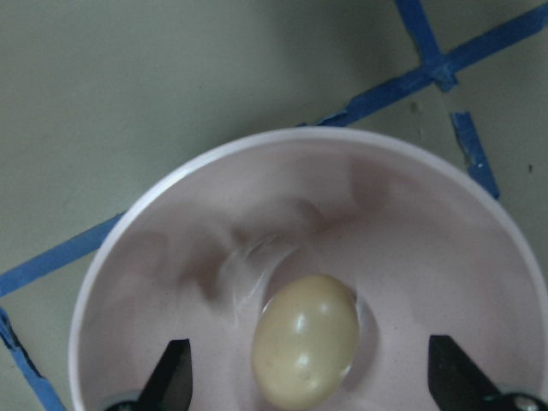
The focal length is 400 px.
how far to strafe and how far to raise or lower to aim at the pink bowl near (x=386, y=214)
[A] right by 3.2cm and up by 5.4cm
[B] right by 3.2cm and down by 5.4cm
[C] left by 3.2cm and up by 5.4cm
[D] left by 3.2cm and down by 5.4cm

A

Distance between end-effector fingertips and the egg?

0.9cm.

